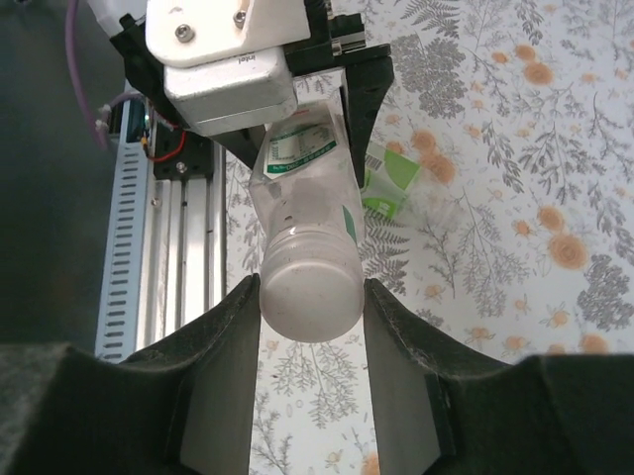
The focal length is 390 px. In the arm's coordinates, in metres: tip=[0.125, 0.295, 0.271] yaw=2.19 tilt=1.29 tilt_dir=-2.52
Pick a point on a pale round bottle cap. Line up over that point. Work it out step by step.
Pale round bottle cap: pixel (309, 296)
Spot straight below the gripper: (314, 285)
Error right in the image ≈ -0.001 m
Error up in the image ≈ -0.007 m
Image right, in the arm's axes = (cos(yaw), sin(yaw)) = (cos(2.19), sin(2.19)) = (-0.580, 0.814)
Image up, in the arm's axes = (-sin(yaw), cos(yaw)) = (-0.814, -0.580)
Move = error right · image right + error up · image up = -0.001 · (-0.580, 0.814) + (-0.007) · (-0.814, -0.580) = (0.006, 0.003) m
New position = tip + move = (0.125, 0.295) + (0.006, 0.003) = (0.131, 0.298) m
Distance to move = √(0.006² + 0.003²) = 0.007 m
Already lined up (within 0.02 m)? 0.007 < 0.02, so yes
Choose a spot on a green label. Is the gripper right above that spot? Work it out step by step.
Green label: pixel (389, 182)
Spot straight below the gripper: (314, 285)
Error right in the image ≈ 0.074 m
Error up in the image ≈ 0.171 m
Image right, in the arm's axes = (cos(yaw), sin(yaw)) = (cos(2.19), sin(2.19)) = (-0.580, 0.814)
Image up, in the arm's axes = (-sin(yaw), cos(yaw)) = (-0.814, -0.580)
Move = error right · image right + error up · image up = 0.074 · (-0.580, 0.814) + 0.171 · (-0.814, -0.580) = (-0.182, -0.039) m
New position = tip + move = (0.125, 0.295) + (-0.182, -0.039) = (-0.057, 0.256) m
Distance to move = √((-0.182)² + (-0.039)²) = 0.186 m
Lined up (within 0.02 m)? 0.186 ≥ 0.02, so no
